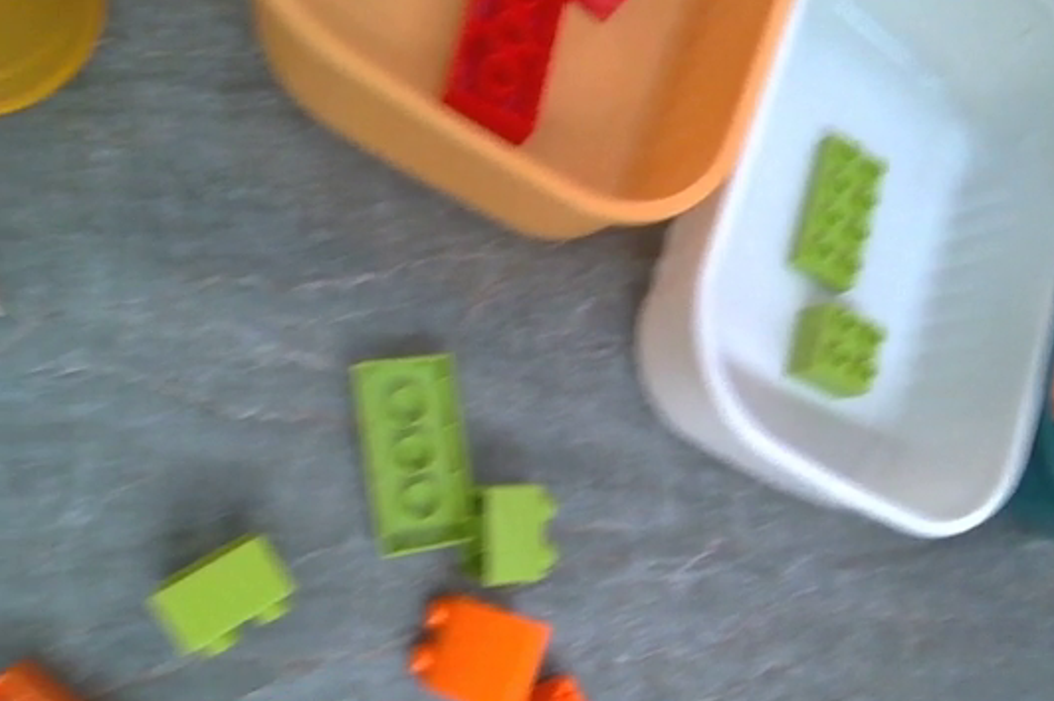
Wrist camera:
What's the distance from my viewpoint to the red lego at column 502, row 60? Answer: Approximately 26.3 cm.
Tell me how wide the lime green brick at column 242, row 585 is. Answer: Approximately 2.1 cm.
Would you say the lime green brick at column 242, row 585 or the small green brick at column 844, row 189 is farther from the camera? Answer: The small green brick.
What depth does the camera see the orange tub at? Answer: Approximately 30.9 cm.
